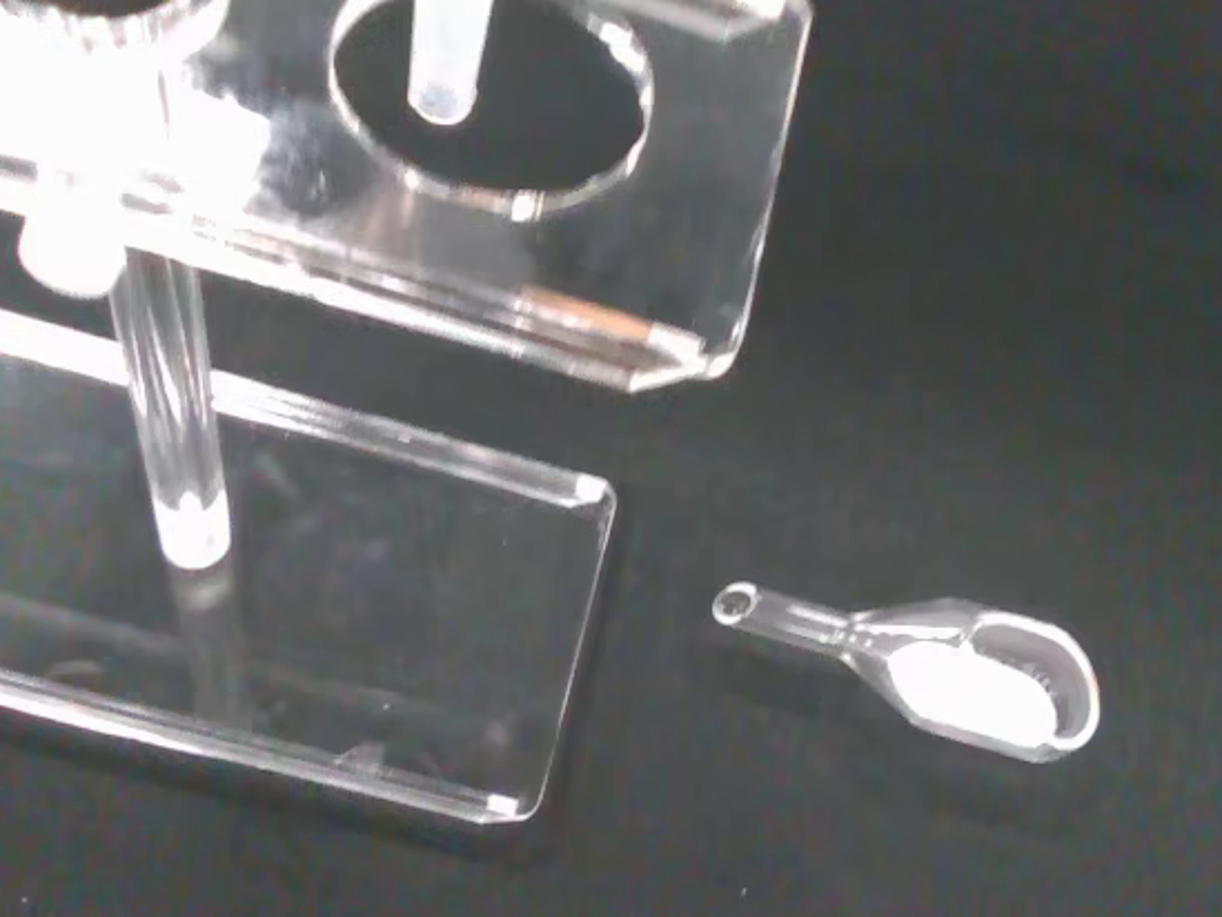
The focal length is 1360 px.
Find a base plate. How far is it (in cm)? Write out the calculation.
Pixel: (383, 644)
Edge pixels: (201, 756), (296, 397)
Span in the image = √((296 − 201)² + (756 − 397)²) = 371 px
Physical span ≈ 9.8 cm
Distance = focal length × physical span ÷ span in the image = 1360 × 9.8 ÷ 371 = 35.9 cm
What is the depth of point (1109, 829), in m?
0.362
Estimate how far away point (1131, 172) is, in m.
0.489
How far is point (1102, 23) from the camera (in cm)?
52.7
